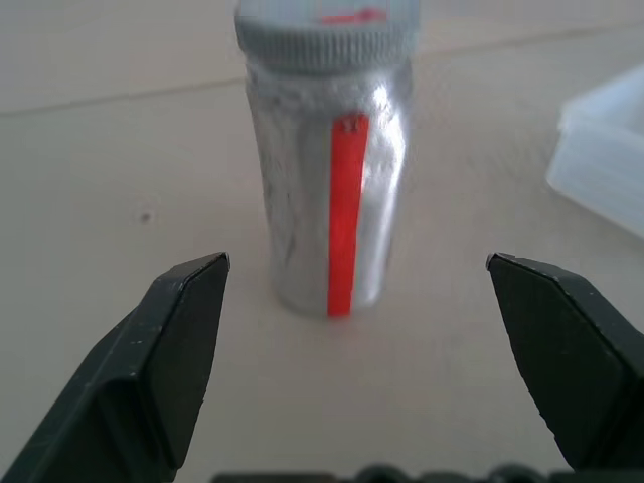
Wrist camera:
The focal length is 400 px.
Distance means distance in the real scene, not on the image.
- Tell me the distance between the spot at pixel (557, 332) and the spot at pixel (128, 381).
- 7.5 cm
- Which is at less depth: the spot at pixel (616, 88) or the spot at pixel (339, 149)?
- The spot at pixel (339, 149)
- what depth is the spot at pixel (557, 332) at
- 7.4 cm
- What's the straight distance from the spot at pixel (616, 88) over to the spot at pixel (161, 446)?
- 26.6 cm
